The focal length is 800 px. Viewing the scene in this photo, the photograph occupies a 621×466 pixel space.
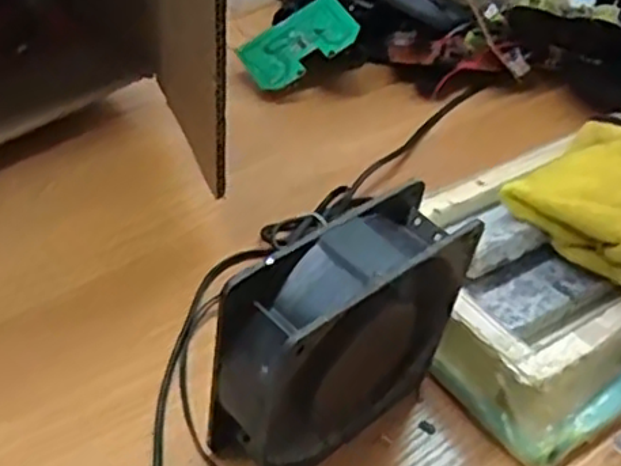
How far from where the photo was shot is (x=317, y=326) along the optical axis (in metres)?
0.292

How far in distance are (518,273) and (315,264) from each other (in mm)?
197

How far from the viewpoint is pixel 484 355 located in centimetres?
40.8

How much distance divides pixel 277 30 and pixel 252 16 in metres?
0.071

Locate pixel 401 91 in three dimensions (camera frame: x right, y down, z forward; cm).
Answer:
(7.4, -11.6, 65.3)

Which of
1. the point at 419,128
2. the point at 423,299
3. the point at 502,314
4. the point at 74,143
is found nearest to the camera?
the point at 423,299

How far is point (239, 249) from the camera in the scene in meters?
0.488

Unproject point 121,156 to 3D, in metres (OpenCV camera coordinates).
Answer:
(-0.132, -0.053, 0.549)

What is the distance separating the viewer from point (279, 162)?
1.854 feet

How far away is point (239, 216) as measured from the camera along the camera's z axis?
51.3 cm

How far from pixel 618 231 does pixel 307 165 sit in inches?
8.73

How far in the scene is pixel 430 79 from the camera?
65.4 cm

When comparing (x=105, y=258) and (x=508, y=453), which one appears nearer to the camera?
(x=508, y=453)

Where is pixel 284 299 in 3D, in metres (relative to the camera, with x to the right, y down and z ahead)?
(-0.010, 0.027, 0.318)

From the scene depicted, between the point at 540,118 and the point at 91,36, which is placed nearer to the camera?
the point at 91,36

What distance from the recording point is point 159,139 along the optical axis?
22.24 inches

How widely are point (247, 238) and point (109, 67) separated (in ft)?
0.613

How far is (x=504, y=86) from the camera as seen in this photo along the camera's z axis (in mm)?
675

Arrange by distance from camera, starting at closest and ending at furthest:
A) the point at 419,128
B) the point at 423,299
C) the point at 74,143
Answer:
the point at 423,299
the point at 74,143
the point at 419,128

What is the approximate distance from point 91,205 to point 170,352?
13.8cm

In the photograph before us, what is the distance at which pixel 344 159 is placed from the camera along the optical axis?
583 mm

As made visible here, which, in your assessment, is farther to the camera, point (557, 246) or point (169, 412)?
point (557, 246)

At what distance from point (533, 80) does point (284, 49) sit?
213 millimetres
